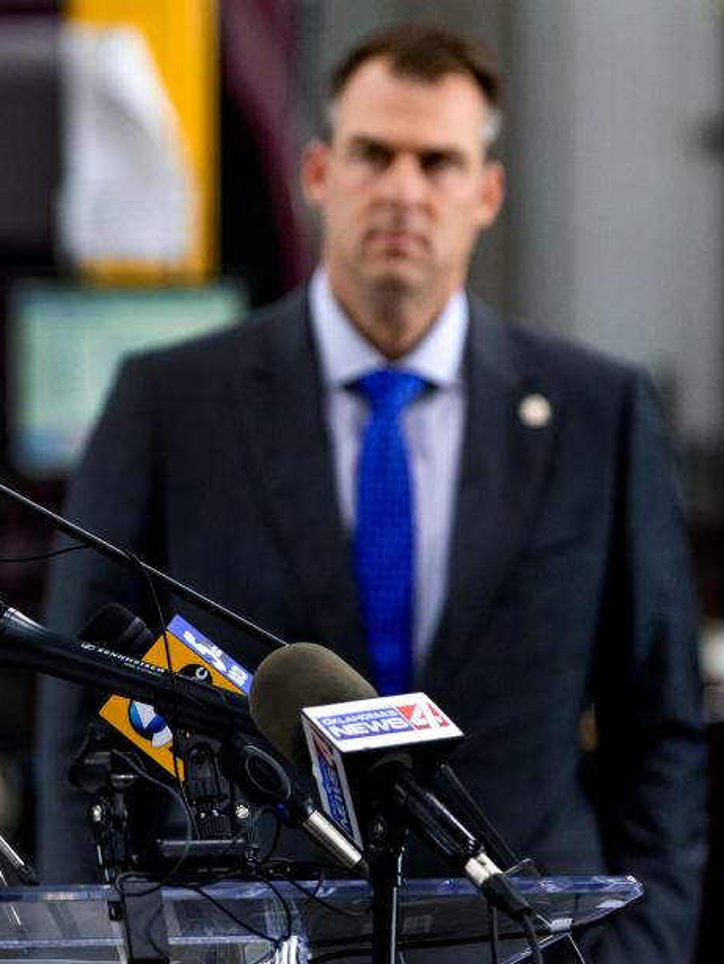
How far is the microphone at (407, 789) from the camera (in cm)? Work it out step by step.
Opposite edges: (305, 643), (519, 921)
Physical span across the line of sight ≈ 19.3 cm
Span in the image = √((519 − 305)² + (921 − 643)²) = 351 px
Focal length ≈ 7740 px
Distance from the camera = focal length × physical span / span in the image = 7740 × 19.3 / 351 = 425.6 cm
